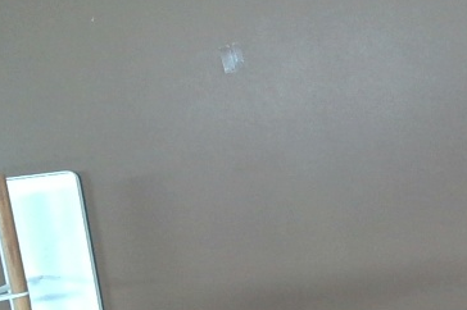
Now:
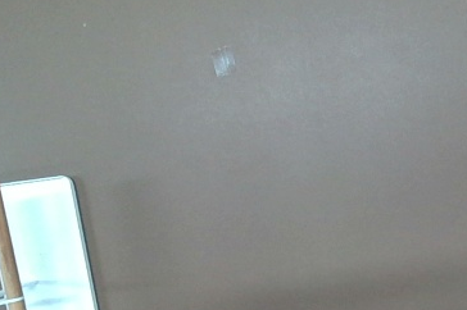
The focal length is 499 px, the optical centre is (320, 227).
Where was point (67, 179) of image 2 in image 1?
[72, 175]
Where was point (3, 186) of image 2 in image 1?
[9, 180]
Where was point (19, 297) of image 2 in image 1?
[24, 292]
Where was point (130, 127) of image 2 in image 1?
[137, 123]
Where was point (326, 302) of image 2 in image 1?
[331, 302]
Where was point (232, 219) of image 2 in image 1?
[238, 217]
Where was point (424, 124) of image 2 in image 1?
[431, 125]
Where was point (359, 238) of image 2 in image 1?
[365, 238]
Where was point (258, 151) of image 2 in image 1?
[265, 149]
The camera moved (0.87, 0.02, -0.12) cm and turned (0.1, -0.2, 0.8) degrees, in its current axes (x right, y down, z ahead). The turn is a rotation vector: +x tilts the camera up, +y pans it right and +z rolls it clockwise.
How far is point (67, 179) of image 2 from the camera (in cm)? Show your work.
In image 1: (72, 175)
Lens distortion: small
Corrected for the turn = (72, 175) rotated by (-0.1, 0.2, -0.8) degrees = (74, 179)
Parallax in x = 74 - 67 = 7 px, too small to triangulate
Depth ≈ 57.9 cm
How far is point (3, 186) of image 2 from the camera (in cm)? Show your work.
In image 1: (9, 180)
Lens distortion: small
Corrected for the turn = (9, 180) rotated by (-0.1, 0.2, -0.8) degrees = (11, 185)
Parallax in x = 11 - 3 = 8 px, too small to triangulate
Depth ≈ 58.2 cm
